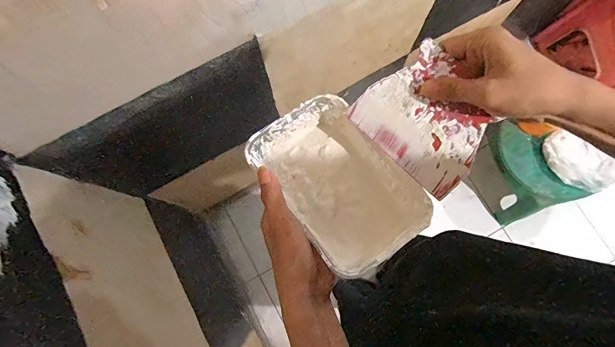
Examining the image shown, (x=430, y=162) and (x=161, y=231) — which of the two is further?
(x=161, y=231)

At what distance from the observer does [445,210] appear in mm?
1399

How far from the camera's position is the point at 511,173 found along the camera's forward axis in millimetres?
1169

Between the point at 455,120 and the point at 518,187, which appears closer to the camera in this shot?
the point at 455,120

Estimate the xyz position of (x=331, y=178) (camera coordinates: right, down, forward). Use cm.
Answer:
(2.5, 0.5, 38.8)

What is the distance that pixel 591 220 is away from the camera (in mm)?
1338

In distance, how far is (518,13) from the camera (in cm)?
137.3

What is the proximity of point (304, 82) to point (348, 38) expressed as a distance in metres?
0.128

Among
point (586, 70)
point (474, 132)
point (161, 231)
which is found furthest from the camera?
point (586, 70)

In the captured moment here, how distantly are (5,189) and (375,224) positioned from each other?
1.582ft

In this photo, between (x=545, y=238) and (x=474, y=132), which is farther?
(x=545, y=238)

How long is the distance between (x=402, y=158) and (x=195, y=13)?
308 mm

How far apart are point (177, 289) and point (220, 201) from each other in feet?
0.943

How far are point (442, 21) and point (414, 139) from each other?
2.788 ft

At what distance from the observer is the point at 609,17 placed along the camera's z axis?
1189 millimetres

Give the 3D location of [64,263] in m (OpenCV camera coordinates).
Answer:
(-0.347, 0.129, 0.520)

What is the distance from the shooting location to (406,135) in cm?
35.7

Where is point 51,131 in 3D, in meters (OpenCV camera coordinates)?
(-0.361, -0.059, 0.512)

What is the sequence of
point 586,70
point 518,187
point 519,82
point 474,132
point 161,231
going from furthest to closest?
point 586,70 > point 518,187 > point 161,231 > point 474,132 > point 519,82

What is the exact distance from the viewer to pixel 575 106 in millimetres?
305

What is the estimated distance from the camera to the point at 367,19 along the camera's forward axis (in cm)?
68.0

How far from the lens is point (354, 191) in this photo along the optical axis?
0.378 meters

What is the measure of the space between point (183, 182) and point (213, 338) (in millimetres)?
406
